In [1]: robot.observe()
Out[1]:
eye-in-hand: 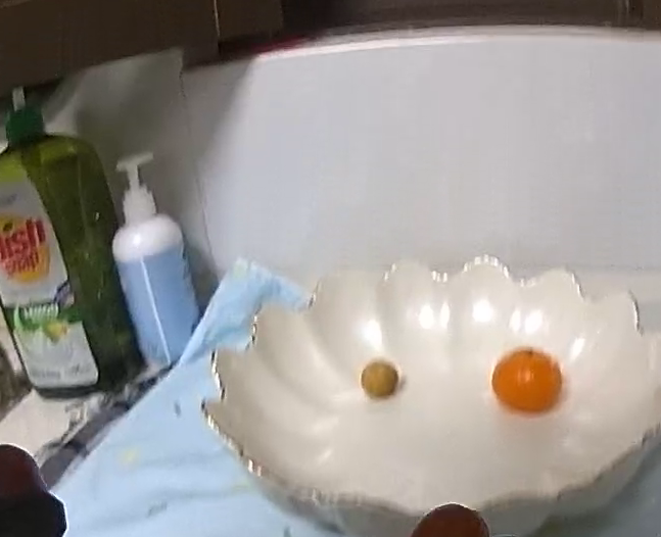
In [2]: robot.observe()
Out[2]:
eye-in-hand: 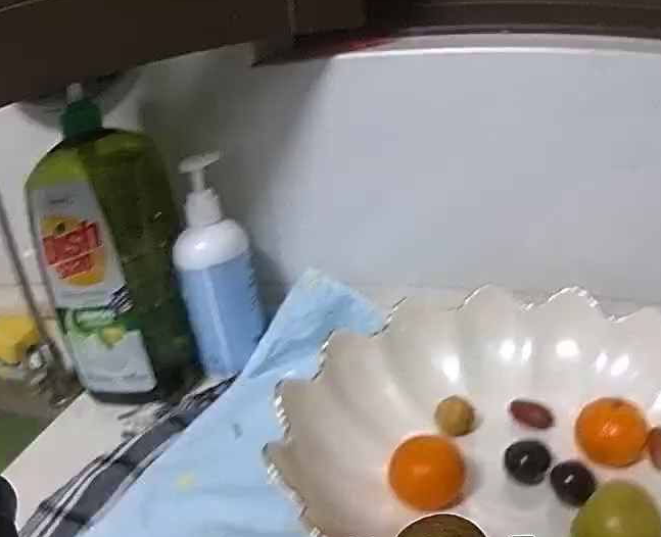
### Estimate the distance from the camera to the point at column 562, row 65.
38.8 cm

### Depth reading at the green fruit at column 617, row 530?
25.3 cm

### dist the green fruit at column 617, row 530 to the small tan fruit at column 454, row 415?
15.2 cm

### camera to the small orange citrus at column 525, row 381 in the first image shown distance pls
38.5 cm

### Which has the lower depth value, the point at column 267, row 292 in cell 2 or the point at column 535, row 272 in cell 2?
The point at column 535, row 272 in cell 2

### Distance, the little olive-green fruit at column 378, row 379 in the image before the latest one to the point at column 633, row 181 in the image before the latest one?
24.7 cm

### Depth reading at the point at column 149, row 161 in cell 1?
51.2 cm

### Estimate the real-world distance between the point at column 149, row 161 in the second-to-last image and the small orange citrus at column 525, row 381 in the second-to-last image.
34.6 cm

